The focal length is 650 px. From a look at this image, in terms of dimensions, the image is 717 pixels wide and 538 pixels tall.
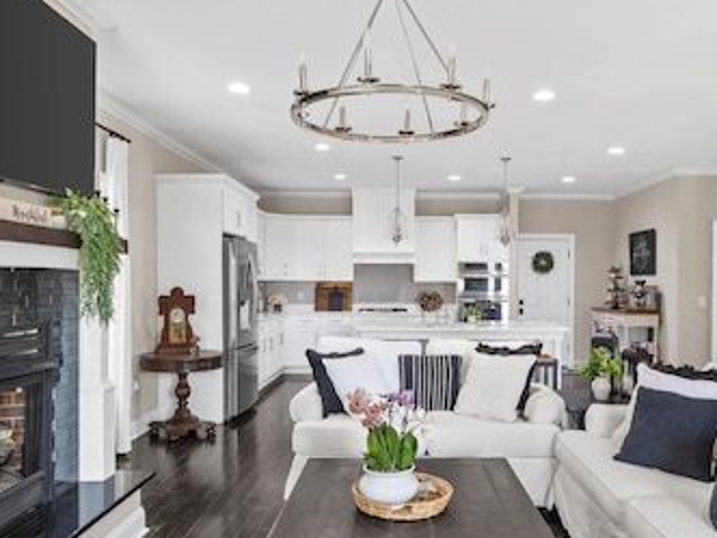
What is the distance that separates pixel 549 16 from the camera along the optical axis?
127 inches

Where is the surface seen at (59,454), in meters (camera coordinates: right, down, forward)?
(-1.44, 0.90, 3.32)

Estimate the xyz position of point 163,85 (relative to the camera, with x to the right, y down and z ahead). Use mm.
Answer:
(-1327, -1267, 4587)

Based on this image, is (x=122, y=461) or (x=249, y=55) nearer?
(x=249, y=55)

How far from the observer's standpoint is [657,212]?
26.5ft

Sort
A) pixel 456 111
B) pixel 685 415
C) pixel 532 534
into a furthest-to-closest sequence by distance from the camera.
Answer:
pixel 456 111
pixel 685 415
pixel 532 534

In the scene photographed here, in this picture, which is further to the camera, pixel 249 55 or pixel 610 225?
pixel 610 225

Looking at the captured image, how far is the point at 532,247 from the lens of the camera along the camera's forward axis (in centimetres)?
976

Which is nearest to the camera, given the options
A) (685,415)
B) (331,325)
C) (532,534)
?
(532,534)

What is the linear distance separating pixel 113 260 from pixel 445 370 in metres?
2.26

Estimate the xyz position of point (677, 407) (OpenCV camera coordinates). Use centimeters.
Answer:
(158, 68, 311)

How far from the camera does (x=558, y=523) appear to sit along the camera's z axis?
12.1 feet

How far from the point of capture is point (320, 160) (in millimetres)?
7237

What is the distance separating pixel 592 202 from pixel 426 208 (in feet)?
8.50

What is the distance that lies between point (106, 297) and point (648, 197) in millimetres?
7209

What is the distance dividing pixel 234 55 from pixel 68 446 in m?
2.33

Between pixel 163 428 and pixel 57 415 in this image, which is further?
pixel 163 428

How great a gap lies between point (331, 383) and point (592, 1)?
9.06 ft

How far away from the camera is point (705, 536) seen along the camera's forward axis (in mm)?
2273

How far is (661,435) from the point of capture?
3068mm

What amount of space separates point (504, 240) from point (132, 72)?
465cm

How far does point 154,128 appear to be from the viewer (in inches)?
232

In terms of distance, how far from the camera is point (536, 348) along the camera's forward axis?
173 inches
